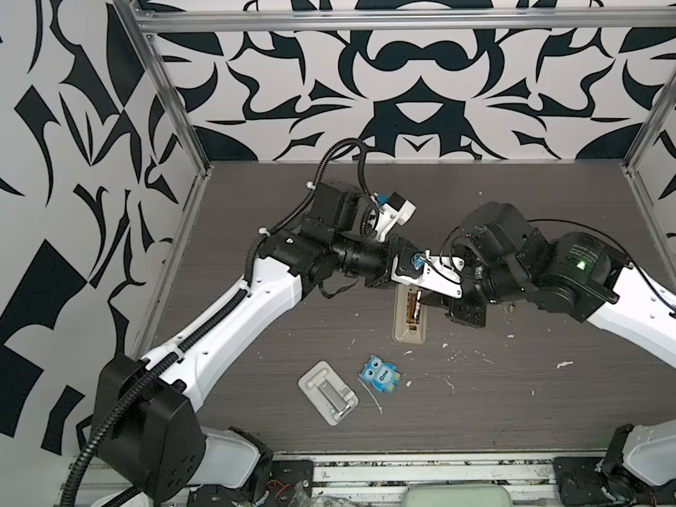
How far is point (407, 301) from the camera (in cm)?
67.6
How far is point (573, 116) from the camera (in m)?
1.172
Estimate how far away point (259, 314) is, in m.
0.500
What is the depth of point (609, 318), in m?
0.450
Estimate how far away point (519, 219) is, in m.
0.502
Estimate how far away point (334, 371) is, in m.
0.867
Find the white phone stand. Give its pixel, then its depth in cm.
(334, 400), 82.1 cm
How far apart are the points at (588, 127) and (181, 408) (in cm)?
112.1
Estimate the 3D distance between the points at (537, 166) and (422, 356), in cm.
64.0
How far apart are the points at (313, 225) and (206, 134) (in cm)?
73.1
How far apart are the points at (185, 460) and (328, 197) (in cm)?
33.0
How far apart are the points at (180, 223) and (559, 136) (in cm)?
102.5
